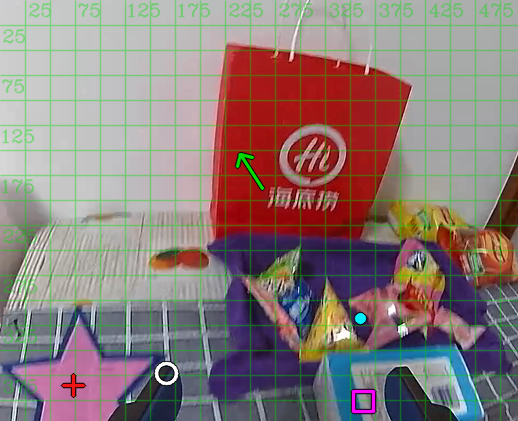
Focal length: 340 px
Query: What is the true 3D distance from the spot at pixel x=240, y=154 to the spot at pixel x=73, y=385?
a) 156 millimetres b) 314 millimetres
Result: b)
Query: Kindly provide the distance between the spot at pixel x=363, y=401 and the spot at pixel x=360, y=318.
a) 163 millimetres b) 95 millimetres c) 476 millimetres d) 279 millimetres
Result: a)
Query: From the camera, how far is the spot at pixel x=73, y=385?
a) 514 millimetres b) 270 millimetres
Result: b)
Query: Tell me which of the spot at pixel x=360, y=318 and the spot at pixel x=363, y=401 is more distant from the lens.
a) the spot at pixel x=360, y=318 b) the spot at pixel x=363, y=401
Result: a)
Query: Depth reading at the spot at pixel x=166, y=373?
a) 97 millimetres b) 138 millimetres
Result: a)
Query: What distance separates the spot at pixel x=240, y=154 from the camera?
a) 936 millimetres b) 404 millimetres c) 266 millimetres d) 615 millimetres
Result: b)
